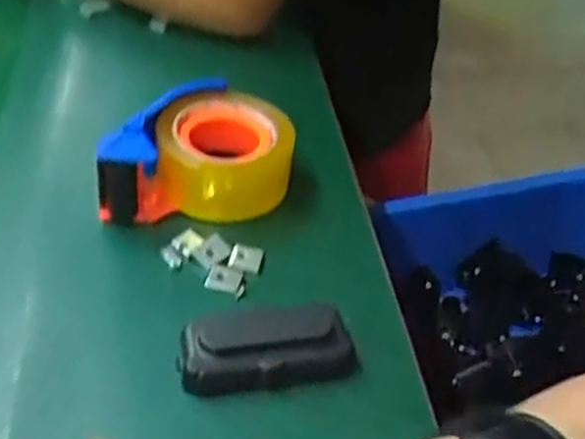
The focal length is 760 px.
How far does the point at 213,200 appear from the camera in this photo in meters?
0.571

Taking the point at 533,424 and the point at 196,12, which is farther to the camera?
the point at 196,12

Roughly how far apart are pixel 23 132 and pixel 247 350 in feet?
1.282

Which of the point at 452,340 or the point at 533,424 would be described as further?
the point at 452,340

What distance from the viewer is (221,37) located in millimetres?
736

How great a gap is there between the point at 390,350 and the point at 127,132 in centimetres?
25.9

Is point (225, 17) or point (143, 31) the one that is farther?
point (143, 31)

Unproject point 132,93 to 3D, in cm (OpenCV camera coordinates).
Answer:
(-15.7, -12.4, 74.3)

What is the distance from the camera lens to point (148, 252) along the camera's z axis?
53.7cm

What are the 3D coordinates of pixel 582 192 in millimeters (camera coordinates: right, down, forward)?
(357, -33, 941)

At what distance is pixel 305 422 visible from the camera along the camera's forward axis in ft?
1.560

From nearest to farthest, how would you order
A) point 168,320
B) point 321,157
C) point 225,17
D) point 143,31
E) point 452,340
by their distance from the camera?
point 168,320
point 321,157
point 225,17
point 143,31
point 452,340

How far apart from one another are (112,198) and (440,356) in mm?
464

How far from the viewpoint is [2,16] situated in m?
0.849

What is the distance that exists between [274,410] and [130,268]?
14.8 cm

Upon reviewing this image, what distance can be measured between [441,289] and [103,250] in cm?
50.1

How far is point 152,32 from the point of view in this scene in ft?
2.586

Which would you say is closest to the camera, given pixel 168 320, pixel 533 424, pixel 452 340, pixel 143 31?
pixel 533 424

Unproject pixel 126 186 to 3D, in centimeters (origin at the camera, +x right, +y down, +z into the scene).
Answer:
(-11.9, -2.4, 53.7)

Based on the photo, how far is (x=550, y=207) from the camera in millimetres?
944

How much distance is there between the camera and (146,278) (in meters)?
0.526

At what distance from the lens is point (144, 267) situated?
0.530m

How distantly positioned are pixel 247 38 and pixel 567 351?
48.0 cm
